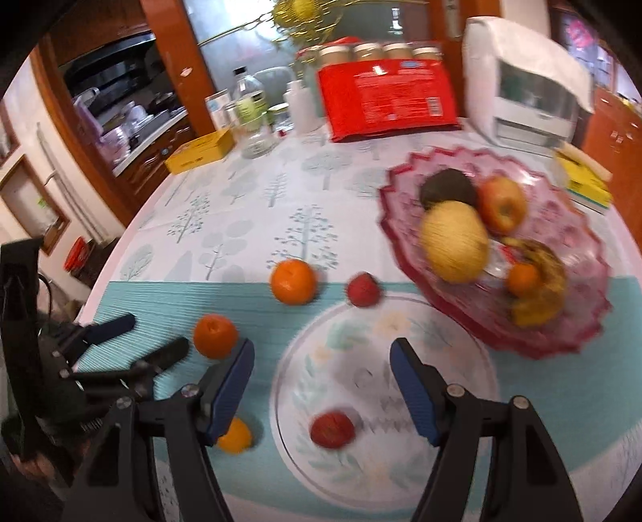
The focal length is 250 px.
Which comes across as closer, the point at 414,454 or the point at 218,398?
the point at 218,398

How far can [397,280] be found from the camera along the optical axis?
241mm

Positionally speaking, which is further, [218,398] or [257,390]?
[257,390]

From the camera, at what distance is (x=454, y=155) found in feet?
0.83

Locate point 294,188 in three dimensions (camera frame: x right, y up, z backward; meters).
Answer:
(-0.042, 0.137, -0.365)

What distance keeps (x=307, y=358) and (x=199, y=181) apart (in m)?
0.46

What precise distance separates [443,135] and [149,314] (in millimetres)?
618

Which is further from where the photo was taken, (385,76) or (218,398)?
(385,76)

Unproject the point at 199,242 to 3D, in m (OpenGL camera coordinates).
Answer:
(-0.185, 0.051, -0.338)

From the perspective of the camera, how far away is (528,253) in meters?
0.20

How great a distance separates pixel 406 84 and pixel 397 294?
1.330 feet

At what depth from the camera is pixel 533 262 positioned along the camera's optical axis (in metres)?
0.19

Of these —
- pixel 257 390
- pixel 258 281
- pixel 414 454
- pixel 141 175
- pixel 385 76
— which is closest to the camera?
pixel 414 454

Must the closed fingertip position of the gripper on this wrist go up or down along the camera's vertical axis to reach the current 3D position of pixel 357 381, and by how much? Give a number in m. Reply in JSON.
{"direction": "down", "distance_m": 0.053}

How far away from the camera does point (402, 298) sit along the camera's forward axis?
23.0 centimetres

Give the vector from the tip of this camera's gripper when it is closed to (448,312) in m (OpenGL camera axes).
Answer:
(0.081, 0.013, -0.015)

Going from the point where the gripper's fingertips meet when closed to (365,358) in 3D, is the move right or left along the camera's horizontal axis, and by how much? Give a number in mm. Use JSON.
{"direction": "right", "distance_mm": 37}

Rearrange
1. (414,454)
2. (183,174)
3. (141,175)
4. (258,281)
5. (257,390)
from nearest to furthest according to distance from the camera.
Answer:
(414,454) < (257,390) < (258,281) < (183,174) < (141,175)

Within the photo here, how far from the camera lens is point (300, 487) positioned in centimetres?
14.6

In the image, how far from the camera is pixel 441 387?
7.5 cm

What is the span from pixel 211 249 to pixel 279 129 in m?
0.39

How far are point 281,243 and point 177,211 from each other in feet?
0.89

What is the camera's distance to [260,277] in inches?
10.91

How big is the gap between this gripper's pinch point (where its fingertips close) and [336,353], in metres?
0.09

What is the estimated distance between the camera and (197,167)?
0.52 meters

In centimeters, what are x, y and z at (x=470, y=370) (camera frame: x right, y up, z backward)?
(13.1, -8.2, -17.6)

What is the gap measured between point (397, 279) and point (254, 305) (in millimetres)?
153
